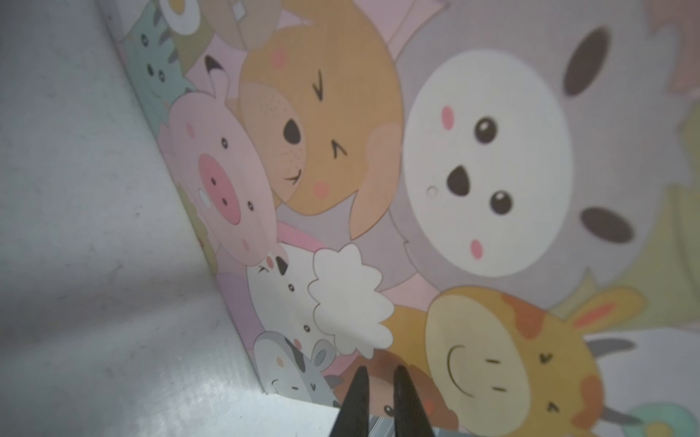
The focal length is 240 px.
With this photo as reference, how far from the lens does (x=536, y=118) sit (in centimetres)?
5.1

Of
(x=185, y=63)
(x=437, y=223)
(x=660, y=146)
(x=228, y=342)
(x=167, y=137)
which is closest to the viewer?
(x=660, y=146)

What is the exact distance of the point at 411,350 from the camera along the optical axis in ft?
0.285

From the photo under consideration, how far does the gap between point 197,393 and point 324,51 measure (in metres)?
0.150

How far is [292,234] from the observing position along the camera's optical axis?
3.77 inches

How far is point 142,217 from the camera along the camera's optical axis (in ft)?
0.367

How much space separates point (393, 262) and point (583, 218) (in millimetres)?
48

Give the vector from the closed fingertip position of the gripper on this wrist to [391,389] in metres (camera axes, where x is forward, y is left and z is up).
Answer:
(0.003, -0.006, -0.005)

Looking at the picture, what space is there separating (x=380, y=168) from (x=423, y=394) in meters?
0.077

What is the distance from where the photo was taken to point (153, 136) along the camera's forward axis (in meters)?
0.120

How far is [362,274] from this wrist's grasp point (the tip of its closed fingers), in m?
0.040

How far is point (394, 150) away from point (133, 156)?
0.127 metres

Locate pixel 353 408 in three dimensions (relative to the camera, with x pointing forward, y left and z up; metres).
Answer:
(0.068, 0.007, -0.045)

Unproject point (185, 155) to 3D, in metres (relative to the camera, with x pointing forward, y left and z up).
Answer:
(0.112, 0.088, 0.036)

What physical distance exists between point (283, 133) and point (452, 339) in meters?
0.084

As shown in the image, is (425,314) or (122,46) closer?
(425,314)

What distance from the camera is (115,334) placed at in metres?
0.100

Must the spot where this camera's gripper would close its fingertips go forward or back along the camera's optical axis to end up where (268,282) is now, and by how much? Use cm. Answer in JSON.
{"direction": "forward", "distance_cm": 1.9}

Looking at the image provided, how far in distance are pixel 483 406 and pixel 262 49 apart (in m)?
0.127

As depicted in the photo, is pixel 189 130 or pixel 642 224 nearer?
pixel 642 224

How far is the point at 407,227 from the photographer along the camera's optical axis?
0.238ft

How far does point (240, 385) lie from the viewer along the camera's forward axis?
0.448 feet

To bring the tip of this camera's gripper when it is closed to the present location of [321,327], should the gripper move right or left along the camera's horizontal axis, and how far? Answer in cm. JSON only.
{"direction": "left", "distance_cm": 2.3}

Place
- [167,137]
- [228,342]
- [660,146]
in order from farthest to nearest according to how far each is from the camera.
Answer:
1. [228,342]
2. [167,137]
3. [660,146]

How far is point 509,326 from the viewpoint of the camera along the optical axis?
6.8cm

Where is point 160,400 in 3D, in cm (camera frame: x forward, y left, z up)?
(10.8, 9.7, -6.7)

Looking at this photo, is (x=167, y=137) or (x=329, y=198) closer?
(x=329, y=198)
